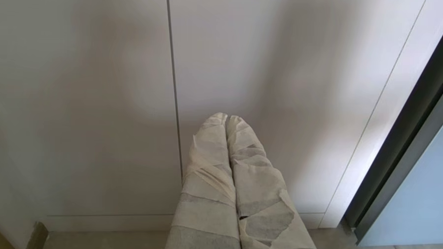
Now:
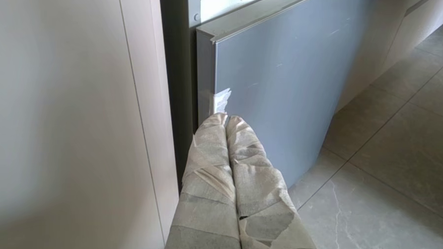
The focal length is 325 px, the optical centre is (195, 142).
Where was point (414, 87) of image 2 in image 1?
out of view
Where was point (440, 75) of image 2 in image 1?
out of view
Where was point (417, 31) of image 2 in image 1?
out of view
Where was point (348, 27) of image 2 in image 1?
out of view
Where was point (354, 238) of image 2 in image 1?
out of view
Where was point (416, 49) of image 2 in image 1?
out of view
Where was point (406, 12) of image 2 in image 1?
out of view
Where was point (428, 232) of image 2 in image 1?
out of view
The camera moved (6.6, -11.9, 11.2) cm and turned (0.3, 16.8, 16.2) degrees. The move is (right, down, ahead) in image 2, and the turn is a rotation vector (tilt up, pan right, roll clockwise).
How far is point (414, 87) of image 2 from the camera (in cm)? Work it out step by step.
Match in image 1: out of view, so can't triangulate
Depth ≈ 170.4 cm
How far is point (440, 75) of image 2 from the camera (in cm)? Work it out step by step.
Match in image 1: out of view, so can't triangulate
Depth ≈ 178.3 cm
